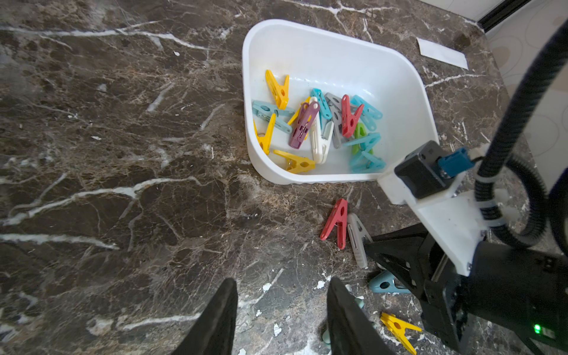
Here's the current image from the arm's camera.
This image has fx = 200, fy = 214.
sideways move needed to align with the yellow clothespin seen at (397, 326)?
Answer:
Maybe 5.5 inches right.
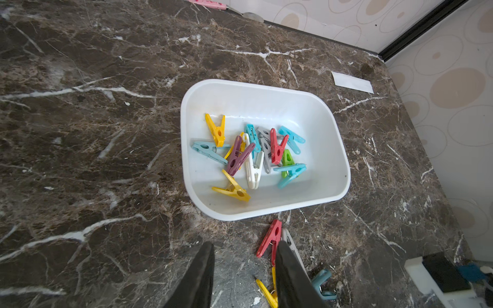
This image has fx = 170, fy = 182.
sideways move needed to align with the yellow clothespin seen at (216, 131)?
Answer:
Maybe 1.5 inches left.
